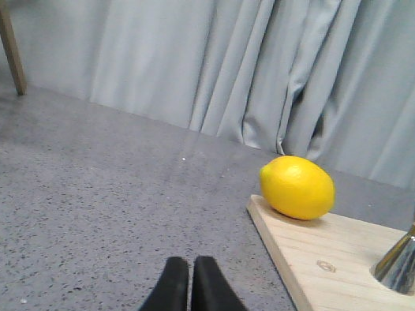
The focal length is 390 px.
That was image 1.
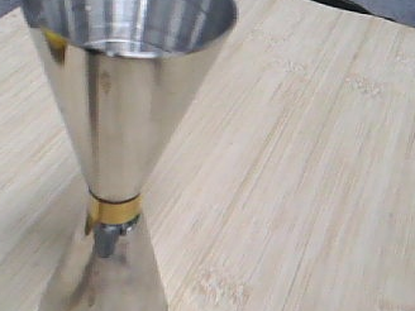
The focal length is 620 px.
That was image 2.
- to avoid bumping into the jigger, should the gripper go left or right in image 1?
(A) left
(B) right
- (A)
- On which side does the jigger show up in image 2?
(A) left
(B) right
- (A)
